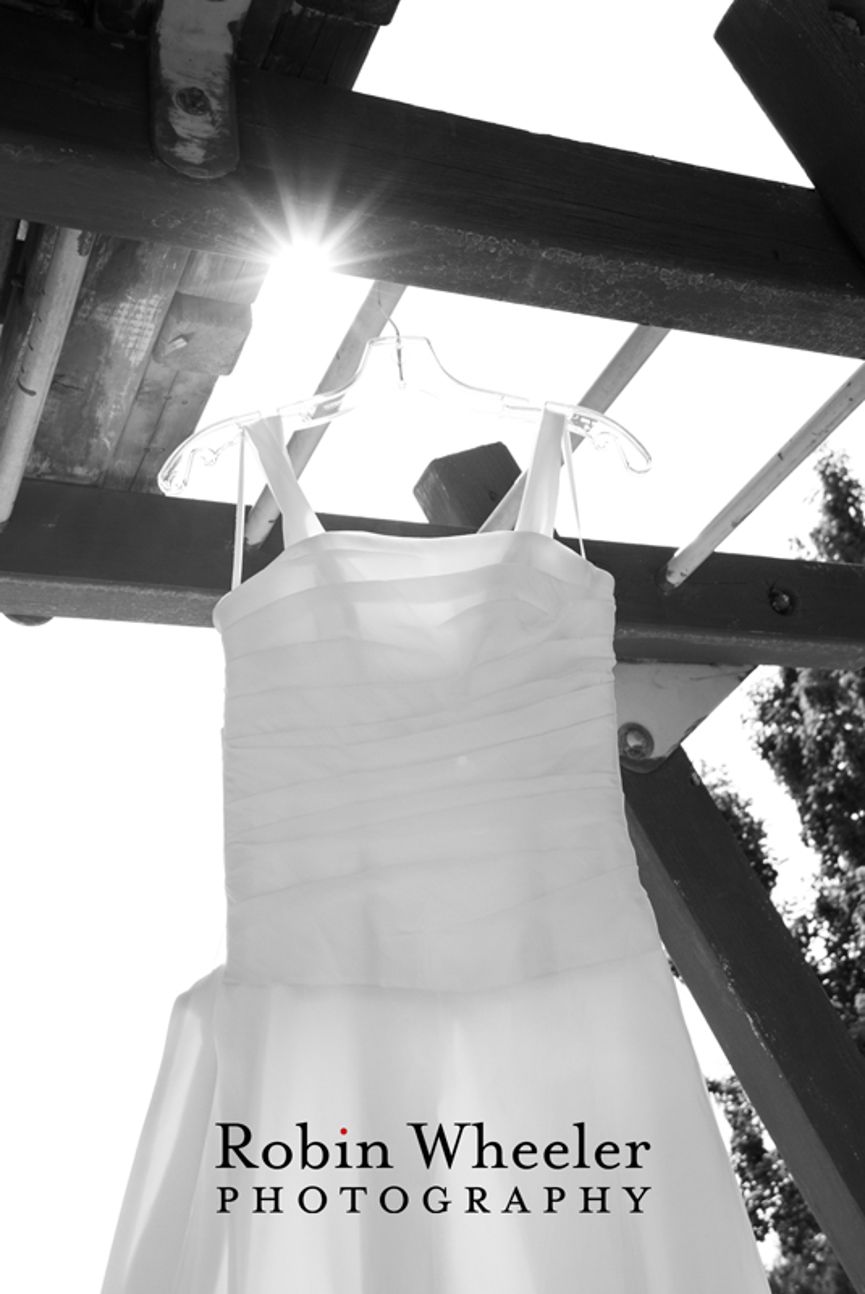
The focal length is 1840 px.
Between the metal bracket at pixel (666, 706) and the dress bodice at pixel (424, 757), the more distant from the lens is the metal bracket.
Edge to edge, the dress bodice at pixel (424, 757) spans 1.2 feet.
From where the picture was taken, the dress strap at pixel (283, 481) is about 5.2 feet away.
